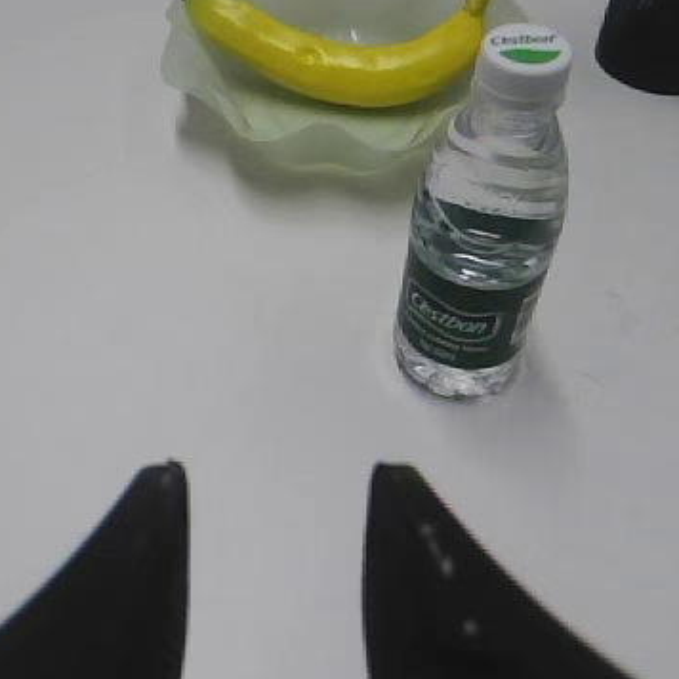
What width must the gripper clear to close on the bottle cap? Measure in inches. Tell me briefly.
Around 1.2 inches across.

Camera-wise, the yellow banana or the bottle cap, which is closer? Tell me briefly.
The bottle cap, it seems.

